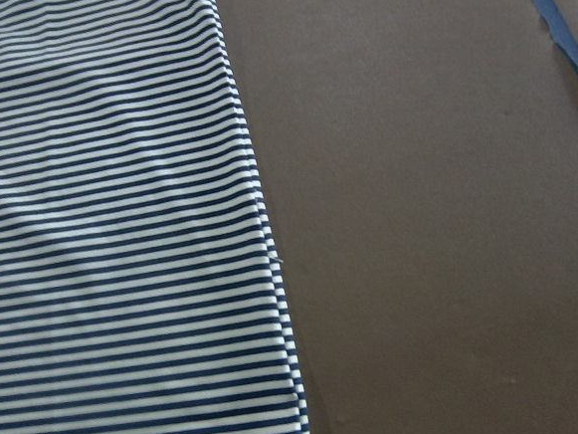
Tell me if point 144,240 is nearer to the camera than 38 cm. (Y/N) Y
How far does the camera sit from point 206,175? About 0.243 m from the camera.
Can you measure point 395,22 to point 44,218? I'd say 0.219 m.
